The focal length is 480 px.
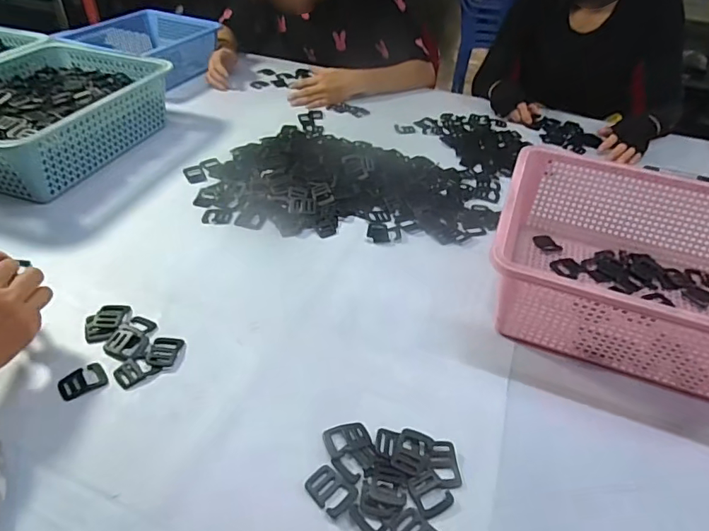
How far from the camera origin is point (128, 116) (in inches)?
32.99

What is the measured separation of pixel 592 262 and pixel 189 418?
57.7 centimetres

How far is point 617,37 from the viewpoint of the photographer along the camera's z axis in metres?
1.113

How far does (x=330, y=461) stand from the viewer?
0.448 meters

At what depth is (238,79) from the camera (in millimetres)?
1172

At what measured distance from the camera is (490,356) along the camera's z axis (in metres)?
0.562

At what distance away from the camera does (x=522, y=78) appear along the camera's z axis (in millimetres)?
1329

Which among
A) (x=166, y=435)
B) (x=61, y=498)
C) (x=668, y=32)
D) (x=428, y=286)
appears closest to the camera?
(x=61, y=498)

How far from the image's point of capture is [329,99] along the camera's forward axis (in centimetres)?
107.6

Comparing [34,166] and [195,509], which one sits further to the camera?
[34,166]

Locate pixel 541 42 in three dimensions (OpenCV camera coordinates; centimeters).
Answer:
(48.7, -58.5, 124.1)

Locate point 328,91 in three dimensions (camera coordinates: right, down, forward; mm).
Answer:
(-59, -392, 1070)

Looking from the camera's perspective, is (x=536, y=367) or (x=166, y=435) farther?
(x=536, y=367)

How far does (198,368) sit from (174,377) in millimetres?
27

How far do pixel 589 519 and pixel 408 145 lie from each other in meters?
0.710

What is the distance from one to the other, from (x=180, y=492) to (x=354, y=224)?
0.440m

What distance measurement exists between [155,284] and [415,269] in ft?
1.149

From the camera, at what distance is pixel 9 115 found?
0.754 metres

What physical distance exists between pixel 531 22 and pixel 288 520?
1288mm

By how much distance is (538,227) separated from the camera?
741 mm

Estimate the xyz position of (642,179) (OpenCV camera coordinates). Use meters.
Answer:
(0.406, -0.121, 0.668)

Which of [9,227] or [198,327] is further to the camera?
[9,227]

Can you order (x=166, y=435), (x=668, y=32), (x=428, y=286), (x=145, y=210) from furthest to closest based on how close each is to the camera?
(x=668, y=32), (x=145, y=210), (x=428, y=286), (x=166, y=435)
